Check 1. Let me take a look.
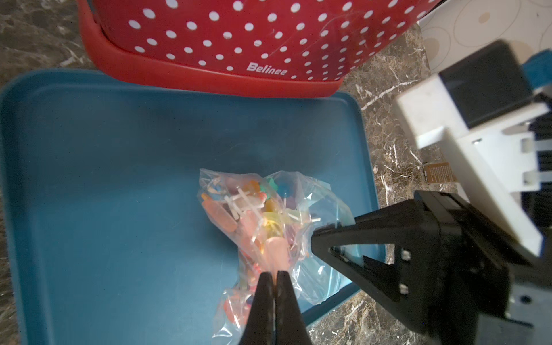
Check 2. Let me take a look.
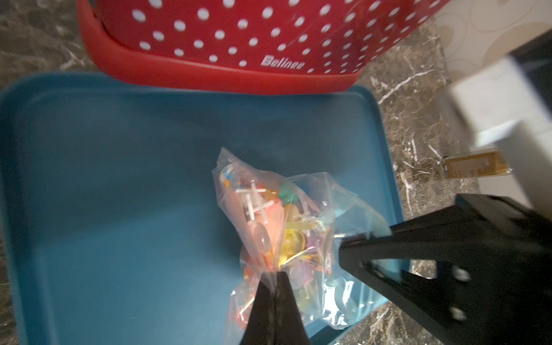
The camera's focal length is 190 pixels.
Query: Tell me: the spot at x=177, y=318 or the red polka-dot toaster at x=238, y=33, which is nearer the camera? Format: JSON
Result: {"answer": "red polka-dot toaster at x=238, y=33"}
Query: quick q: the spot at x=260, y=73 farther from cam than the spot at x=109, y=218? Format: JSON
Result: {"answer": true}
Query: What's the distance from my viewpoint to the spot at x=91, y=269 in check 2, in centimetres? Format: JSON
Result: {"answer_cm": 13.2}
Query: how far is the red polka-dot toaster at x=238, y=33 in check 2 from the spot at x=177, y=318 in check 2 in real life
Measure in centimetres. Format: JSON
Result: {"answer_cm": 20.0}
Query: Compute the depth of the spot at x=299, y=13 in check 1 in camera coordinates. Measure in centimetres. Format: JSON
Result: {"answer_cm": 12.9}
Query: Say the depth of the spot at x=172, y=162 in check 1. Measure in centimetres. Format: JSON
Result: {"answer_cm": 17.9}
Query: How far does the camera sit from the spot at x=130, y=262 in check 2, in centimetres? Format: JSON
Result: {"answer_cm": 14.2}
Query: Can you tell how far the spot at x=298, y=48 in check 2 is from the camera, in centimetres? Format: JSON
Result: {"answer_cm": 15.3}
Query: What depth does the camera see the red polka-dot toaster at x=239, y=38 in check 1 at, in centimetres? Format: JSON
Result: {"answer_cm": 14.2}
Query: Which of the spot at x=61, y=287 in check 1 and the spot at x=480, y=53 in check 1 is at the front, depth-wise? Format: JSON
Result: {"answer": "spot at x=480, y=53 in check 1"}
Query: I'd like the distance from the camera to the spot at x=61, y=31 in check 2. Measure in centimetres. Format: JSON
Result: {"answer_cm": 14.3}
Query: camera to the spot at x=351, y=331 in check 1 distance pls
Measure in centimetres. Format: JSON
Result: {"answer_cm": 27.1}
